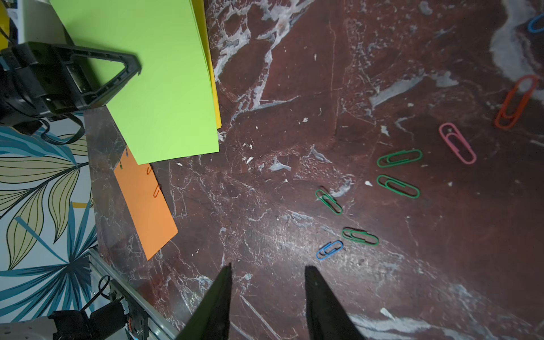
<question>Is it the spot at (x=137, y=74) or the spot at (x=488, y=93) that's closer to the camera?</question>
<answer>The spot at (x=488, y=93)</answer>
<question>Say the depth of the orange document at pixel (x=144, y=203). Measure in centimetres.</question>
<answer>38.1 cm</answer>
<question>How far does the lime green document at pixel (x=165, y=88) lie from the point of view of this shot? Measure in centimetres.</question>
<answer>24.8 cm</answer>
